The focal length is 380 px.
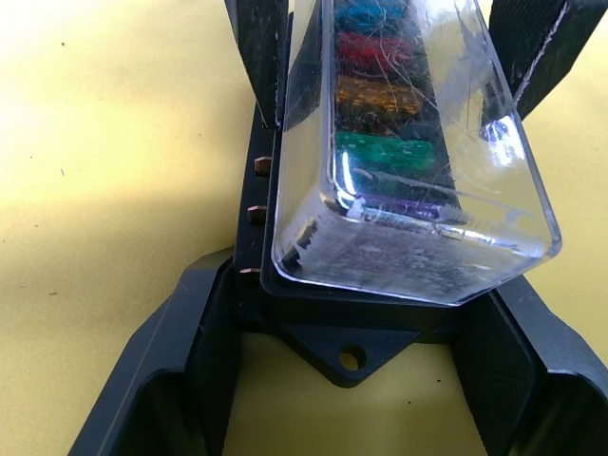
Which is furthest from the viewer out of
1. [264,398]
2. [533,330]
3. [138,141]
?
[138,141]

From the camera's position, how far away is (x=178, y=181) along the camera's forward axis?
4.41 inches

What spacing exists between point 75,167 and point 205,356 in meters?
0.083

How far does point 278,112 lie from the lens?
0.283 ft

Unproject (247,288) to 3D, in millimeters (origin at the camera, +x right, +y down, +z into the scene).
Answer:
(-12, 13, 77)

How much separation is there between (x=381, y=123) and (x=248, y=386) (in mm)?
64

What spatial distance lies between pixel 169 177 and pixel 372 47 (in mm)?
69

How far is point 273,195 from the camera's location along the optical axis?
3.13 inches

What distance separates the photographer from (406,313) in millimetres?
74

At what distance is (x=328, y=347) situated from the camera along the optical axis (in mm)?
77

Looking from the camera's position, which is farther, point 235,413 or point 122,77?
point 122,77

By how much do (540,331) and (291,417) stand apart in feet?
0.176

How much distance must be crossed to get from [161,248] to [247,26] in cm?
5.9

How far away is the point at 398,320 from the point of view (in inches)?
3.04

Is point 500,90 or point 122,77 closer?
point 500,90

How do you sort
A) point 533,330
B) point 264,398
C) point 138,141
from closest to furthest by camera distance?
point 533,330 → point 264,398 → point 138,141

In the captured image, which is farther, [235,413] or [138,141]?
[138,141]

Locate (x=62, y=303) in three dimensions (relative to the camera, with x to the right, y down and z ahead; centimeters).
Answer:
(-5.9, 1.9, 9.0)

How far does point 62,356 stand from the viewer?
83 millimetres

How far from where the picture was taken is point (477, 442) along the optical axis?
8.4 cm

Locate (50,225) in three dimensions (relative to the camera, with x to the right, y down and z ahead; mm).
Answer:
(-70, 0, 101)

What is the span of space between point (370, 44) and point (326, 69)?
0.56 inches

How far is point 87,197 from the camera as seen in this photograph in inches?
4.22
